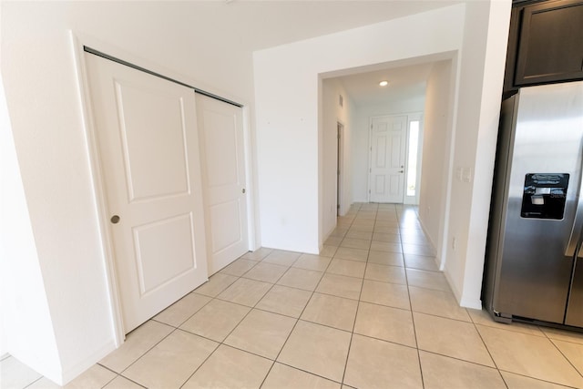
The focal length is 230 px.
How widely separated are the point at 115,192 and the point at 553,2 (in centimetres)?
324

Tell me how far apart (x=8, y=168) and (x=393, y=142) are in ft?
21.4

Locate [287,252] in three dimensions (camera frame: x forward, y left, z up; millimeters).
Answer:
(3121, 56, -798)

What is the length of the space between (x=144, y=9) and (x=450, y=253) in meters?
3.38

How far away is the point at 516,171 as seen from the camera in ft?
4.97

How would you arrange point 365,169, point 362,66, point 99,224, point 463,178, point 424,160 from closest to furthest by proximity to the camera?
point 99,224
point 463,178
point 362,66
point 424,160
point 365,169

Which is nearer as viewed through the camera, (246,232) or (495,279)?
(495,279)

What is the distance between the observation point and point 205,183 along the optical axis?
7.86 feet

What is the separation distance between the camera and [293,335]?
1.64 meters

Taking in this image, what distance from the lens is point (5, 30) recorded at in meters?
1.07

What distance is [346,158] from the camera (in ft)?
17.5

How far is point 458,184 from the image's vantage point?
2.19 meters

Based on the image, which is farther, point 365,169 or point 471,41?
point 365,169

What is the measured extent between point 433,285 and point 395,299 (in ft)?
1.65

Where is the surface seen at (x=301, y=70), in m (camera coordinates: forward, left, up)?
(2.75, -0.13, 1.49)

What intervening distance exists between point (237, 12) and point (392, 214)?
4.59m

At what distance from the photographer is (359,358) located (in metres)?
1.43

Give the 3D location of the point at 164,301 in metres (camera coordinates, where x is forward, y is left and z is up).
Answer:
(1.96, 1.09, -0.92)

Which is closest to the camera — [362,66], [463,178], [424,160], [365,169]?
[463,178]

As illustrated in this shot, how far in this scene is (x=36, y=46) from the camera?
1.17m

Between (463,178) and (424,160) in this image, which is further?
(424,160)

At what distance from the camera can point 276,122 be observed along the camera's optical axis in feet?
9.75

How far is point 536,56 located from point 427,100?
2.70 metres
